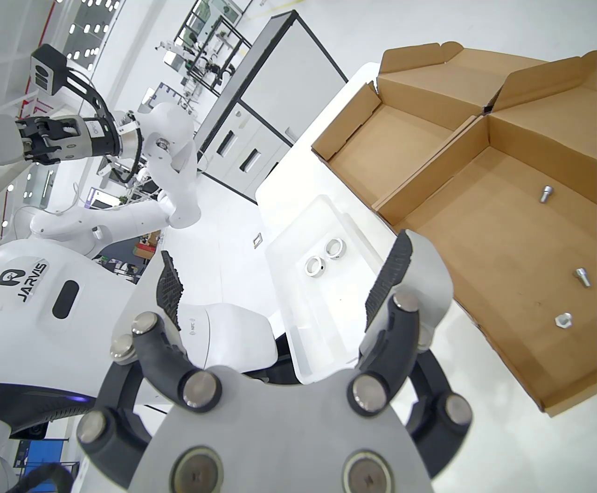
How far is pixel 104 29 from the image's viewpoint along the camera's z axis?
13.811ft

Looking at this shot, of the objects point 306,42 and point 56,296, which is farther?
point 306,42

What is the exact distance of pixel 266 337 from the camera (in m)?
0.568

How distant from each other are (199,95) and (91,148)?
517.3 cm

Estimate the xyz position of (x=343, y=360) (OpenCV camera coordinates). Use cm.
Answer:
(10.5, 21.8, 39.5)

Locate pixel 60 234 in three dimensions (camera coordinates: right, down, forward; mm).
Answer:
(-479, -12, 465)

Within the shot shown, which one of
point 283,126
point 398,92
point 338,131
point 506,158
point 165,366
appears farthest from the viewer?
point 283,126

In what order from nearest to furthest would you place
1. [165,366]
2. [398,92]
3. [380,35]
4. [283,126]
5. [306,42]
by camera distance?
[165,366] < [398,92] < [306,42] < [283,126] < [380,35]

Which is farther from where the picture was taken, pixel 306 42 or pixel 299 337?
pixel 306 42

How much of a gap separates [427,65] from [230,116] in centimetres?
73.4

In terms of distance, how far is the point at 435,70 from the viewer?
1.564ft

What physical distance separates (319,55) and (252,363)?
1122 millimetres

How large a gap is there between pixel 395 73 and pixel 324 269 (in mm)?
499

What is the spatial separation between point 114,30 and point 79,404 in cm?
676.5

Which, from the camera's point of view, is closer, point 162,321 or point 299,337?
point 162,321

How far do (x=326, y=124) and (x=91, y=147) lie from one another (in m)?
0.632

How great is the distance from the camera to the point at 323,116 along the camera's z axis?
0.753 m

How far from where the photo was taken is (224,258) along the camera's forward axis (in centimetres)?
264.6

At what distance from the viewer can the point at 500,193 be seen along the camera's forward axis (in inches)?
12.16

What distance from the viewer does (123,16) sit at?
4085 millimetres

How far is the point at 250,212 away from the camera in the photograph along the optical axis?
8.222 ft

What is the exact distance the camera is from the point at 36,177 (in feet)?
15.098

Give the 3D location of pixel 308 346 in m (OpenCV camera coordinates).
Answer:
(0.045, 0.208, 0.434)
